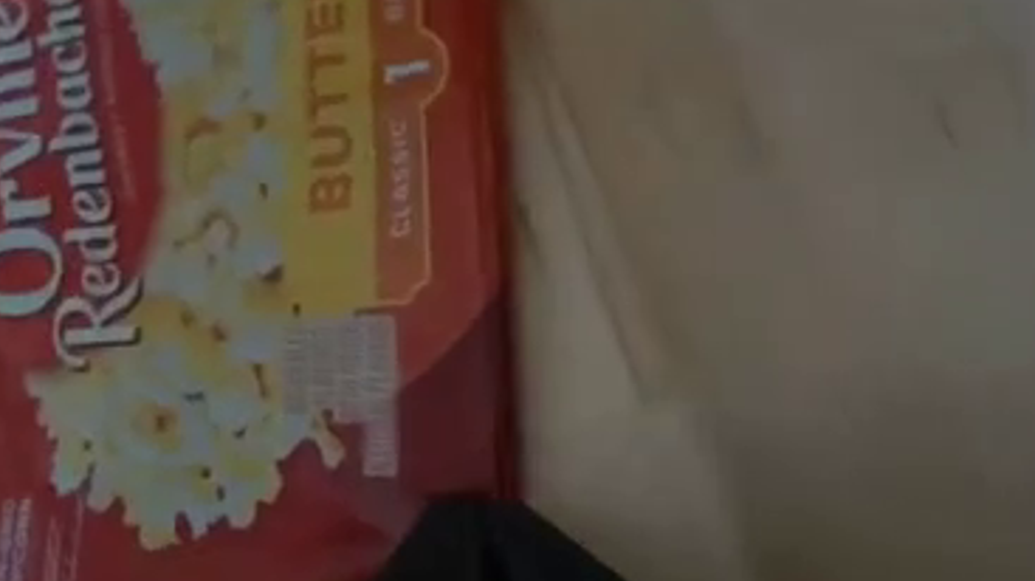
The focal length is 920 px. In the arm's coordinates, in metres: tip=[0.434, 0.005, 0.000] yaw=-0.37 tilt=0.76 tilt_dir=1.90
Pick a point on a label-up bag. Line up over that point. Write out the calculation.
Label-up bag: at (444, 444)
Spot straight below the gripper: (510, 545)
Offset right in the image ~ -0.005 m
Offset up in the image ~ 0.012 m
Image right, in the arm's axes = (cos(yaw), sin(yaw)) = (cos(-0.37), sin(-0.37)) = (0.932, -0.362)
Image up, in the arm's axes = (-sin(yaw), cos(yaw)) = (0.362, 0.932)
Move = offset right * image right + offset up * image up = -0.005 * (0.932, -0.362) + 0.012 * (0.362, 0.932) = (0.000, 0.013) m
New position = tip + move = (0.434, 0.005) + (0.000, 0.013) = (0.434, 0.018) m
Distance to move = sqrt(0.000**2 + 0.013**2) = 0.013 m
Lined up to begin with (within 0.02 m)? 0.013 < 0.02, so yes
